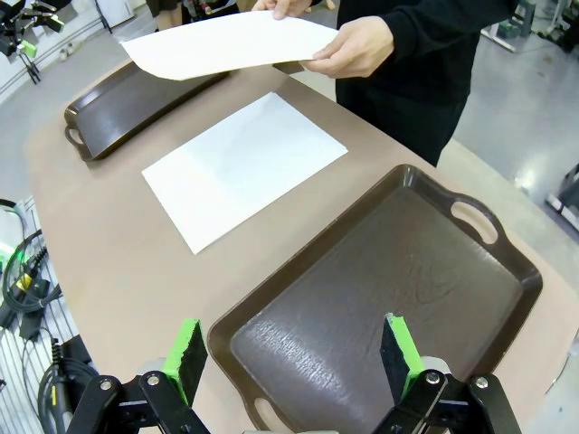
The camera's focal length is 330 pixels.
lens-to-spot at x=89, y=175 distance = 565 mm.
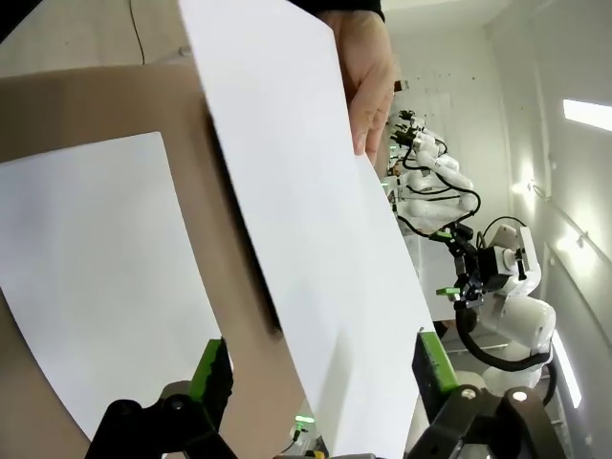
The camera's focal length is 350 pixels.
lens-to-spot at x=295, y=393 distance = 582 mm.
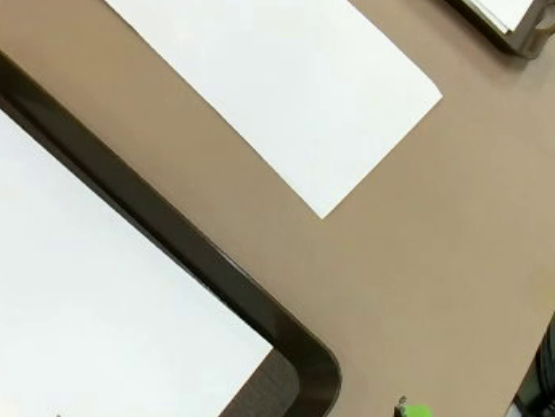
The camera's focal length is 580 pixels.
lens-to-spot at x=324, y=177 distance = 498 mm.
